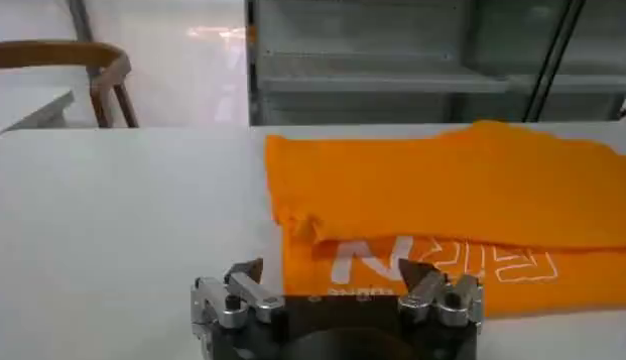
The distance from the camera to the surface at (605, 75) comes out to 1.41m.
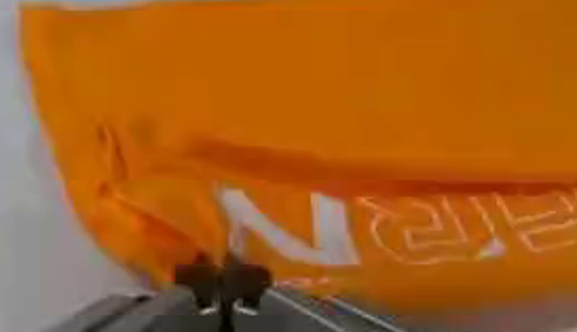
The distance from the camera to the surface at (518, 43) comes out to 0.44m.
